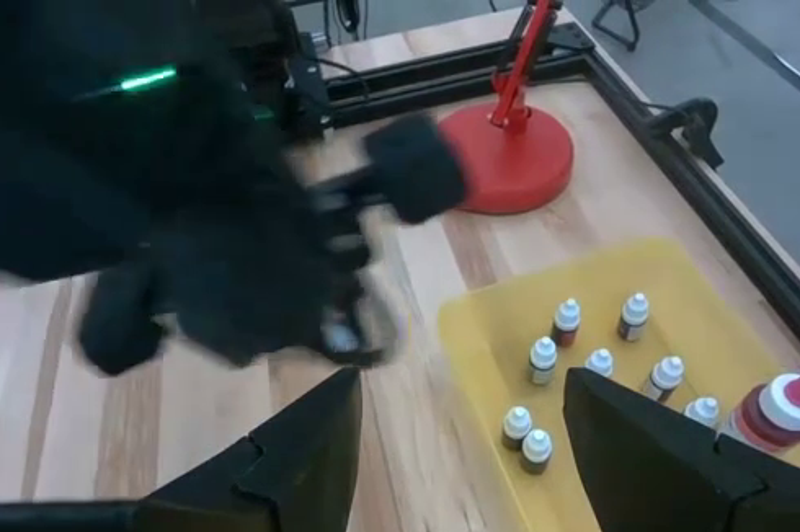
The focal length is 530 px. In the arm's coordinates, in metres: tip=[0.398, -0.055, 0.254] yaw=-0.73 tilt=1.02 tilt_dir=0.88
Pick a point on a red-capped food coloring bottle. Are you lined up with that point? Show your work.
Red-capped food coloring bottle: at (782, 408)
Spot straight below the gripper: below the picture
Error right in the picture ≈ 0.176 m
Error up in the picture ≈ 0.072 m
Picture right, in the arm's axes = (cos(yaw), sin(yaw)) = (cos(-0.73), sin(-0.73)) = (0.745, -0.667)
Picture up, in the arm's axes = (-sin(yaw), cos(yaw)) = (0.667, 0.745)
Move = error right * picture right + error up * picture up = 0.176 * (0.745, -0.667) + 0.072 * (0.667, 0.745) = (0.179, -0.064) m
Goal = tip + move = (0.398, -0.055) + (0.179, -0.064) = (0.577, -0.119) m
Length of the move = sqrt(0.179^2 + (-0.064)^2) = 0.190 m
Lined up (within 0.02 m)? 0.190 >= 0.02, so no
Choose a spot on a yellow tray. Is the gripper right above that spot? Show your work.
Yellow tray: at (497, 319)
Spot straight below the gripper: below the picture
Error right in the picture ≈ 0.042 m
Error up in the picture ≈ 0.199 m
Picture right, in the arm's axes = (cos(yaw), sin(yaw)) = (cos(-0.73), sin(-0.73)) = (0.745, -0.667)
Picture up, in the arm's axes = (-sin(yaw), cos(yaw)) = (0.667, 0.745)
Move = error right * picture right + error up * picture up = 0.042 * (0.745, -0.667) + 0.199 * (0.667, 0.745) = (0.164, 0.120) m
Goal = tip + move = (0.398, -0.055) + (0.164, 0.120) = (0.562, 0.065) m
Length of the move = sqrt(0.164^2 + 0.120^2) = 0.203 m
Lined up (within 0.02 m)? 0.203 >= 0.02, so no
